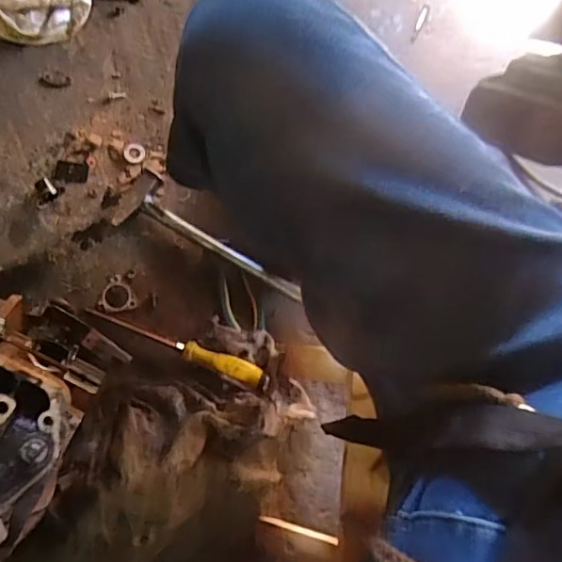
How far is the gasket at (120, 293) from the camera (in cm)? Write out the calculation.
Edge pixels: (97, 302), (138, 302)
Physical size ~ 5.5 cm
Size in pixels = 138 - 97 = 41 px
Focal length ~ 540 px
Distance = focal length * physical size / size in pixels = 540 * 5.5 / 41 = 72.4 cm
